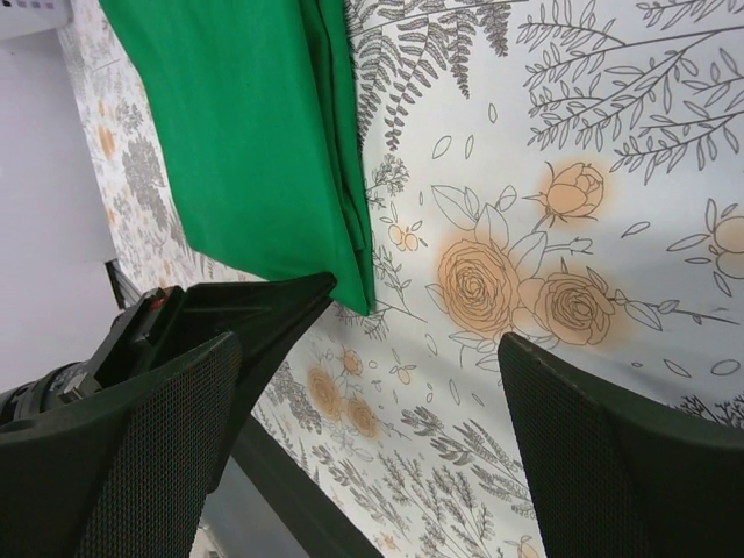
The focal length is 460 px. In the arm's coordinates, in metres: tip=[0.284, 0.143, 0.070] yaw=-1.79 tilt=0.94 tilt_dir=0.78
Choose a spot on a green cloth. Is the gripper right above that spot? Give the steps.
Green cloth: at (249, 81)
Where the gripper would land: (481, 292)
Error right in the image ≈ -0.133 m
Error up in the image ≈ 0.078 m
Image right, in the arm's axes = (cos(yaw), sin(yaw)) = (cos(-1.79), sin(-1.79)) = (-0.217, -0.976)
Image up, in the arm's axes = (-sin(yaw), cos(yaw)) = (0.976, -0.217)
Move = error right × image right + error up × image up = -0.133 × (-0.217, -0.976) + 0.078 × (0.976, -0.217) = (0.105, 0.113) m
Target = tip + move = (0.284, 0.143) + (0.105, 0.113) = (0.389, 0.256) m
Distance to move = √(0.105² + 0.113²) = 0.154 m
Lined up (within 0.02 m)? 0.154 ≥ 0.02, so no
